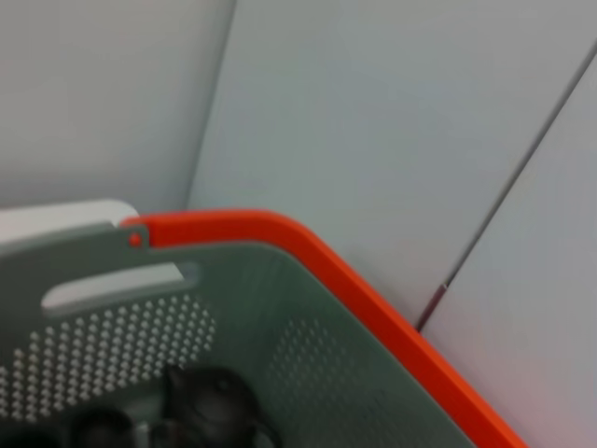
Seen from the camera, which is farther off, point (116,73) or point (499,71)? My answer is point (116,73).
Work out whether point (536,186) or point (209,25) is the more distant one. The more distant is point (209,25).
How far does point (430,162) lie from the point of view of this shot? 45.2 cm or so.
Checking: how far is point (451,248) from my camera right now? About 44.4 cm.
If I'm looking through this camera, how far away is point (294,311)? Estimated at 45.2 cm.
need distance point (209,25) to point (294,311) I get 37.0 cm.
